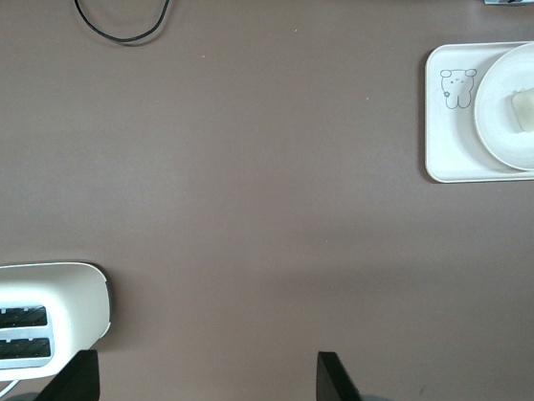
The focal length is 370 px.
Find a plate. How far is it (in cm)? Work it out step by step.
Position in the image: (509, 76)
Opposite edges: (503, 55), (503, 162)
Apparent size = 162 − 55 = 107 px
Physical size ≈ 16.9 cm
Distance = focal length × physical size ÷ apparent size = 370 × 16.9 ÷ 107 = 58.4 cm
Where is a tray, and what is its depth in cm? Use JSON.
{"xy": [456, 155], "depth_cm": 61.2}
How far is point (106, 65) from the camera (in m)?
0.599
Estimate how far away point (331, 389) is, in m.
0.125
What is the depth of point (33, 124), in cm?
60.5
